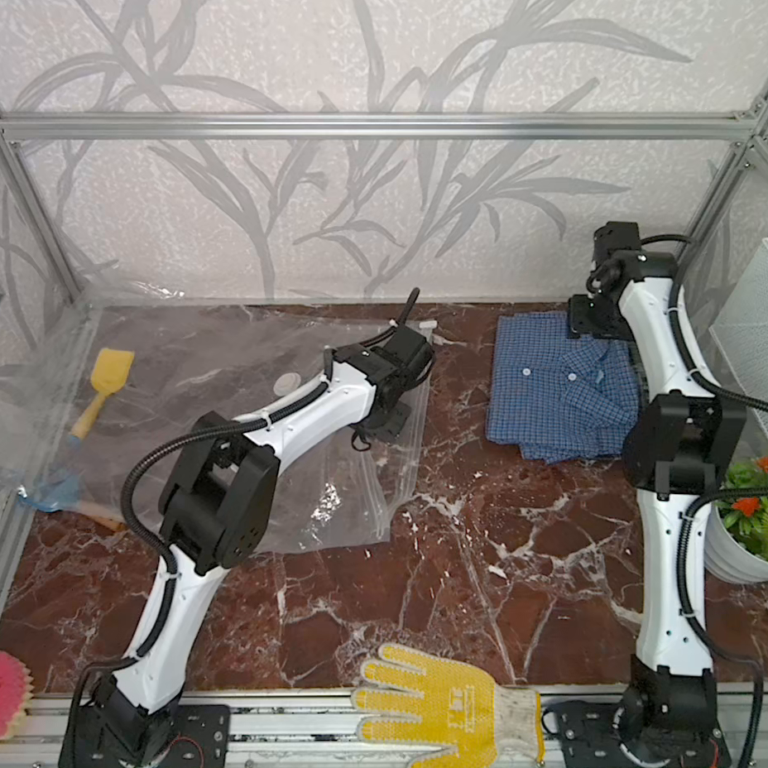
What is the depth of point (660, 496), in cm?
67.6
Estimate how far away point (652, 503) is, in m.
0.68
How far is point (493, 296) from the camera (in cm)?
127.1
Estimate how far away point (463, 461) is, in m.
1.00
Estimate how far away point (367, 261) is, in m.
1.20
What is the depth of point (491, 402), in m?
1.05
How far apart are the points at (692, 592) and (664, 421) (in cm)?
19.3
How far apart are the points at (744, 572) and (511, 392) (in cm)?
40.9
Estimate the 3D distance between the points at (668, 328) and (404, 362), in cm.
31.2
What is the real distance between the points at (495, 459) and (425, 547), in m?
0.20
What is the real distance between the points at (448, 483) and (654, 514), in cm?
34.6
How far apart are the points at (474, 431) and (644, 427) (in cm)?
38.8
